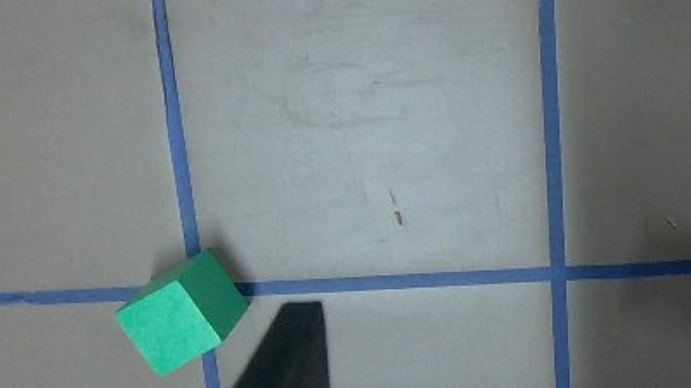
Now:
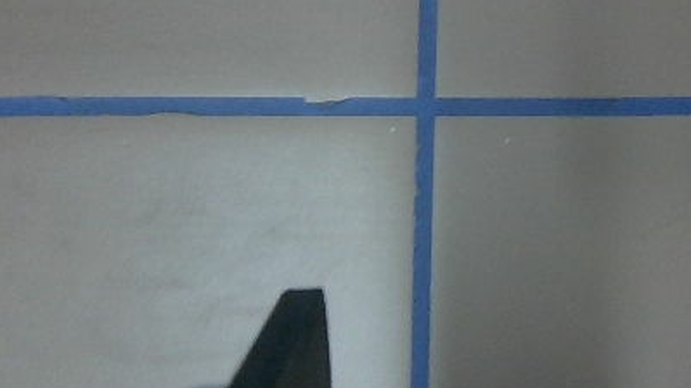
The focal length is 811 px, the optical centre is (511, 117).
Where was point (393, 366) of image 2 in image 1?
[527, 124]
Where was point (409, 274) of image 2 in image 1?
[536, 48]
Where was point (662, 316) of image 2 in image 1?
out of view
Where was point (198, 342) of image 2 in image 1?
[366, 112]
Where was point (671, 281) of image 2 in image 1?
out of view
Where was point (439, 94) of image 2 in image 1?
out of view
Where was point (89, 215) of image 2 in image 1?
[265, 13]
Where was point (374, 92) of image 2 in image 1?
out of view
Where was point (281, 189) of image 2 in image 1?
out of view
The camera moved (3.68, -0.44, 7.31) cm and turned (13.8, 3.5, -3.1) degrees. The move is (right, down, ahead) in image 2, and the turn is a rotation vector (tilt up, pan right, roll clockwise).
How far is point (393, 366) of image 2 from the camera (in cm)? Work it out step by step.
Same point in image 1: (527, 124)
Lens distortion: small
With the camera's turn undone = (527, 124) rotated by (-13.8, -3.5, 3.1) degrees = (471, 323)
Shift in x = 471 − 393 = 78 px
Pixels from centre = 471 − 511 = -40 px
Depth = (focal length × move right − pixels from centre × move ahead) / shift = (811 × 3.68 − (-40) × 7.31) / 78 = (2984.48 − (-292.4)) / 78 = 3276.88 / 78 = 42.0 cm
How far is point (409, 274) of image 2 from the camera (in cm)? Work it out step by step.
Same point in image 1: (536, 48)
Lens distortion: small
With the camera's turn undone = (536, 48) rotated by (-13.8, -3.5, 3.1) degrees = (485, 245)
Shift in x = 485 − 409 = 76 px
Pixels from centre = 485 − 511 = -26 px
Depth = (focal length × move right − pixels from centre × move ahead) / shift = (811 × 3.68 − (-26) × 7.31) / 76 = (2984.48 − (-190.06)) / 76 = 3174.54 / 76 = 41.8 cm
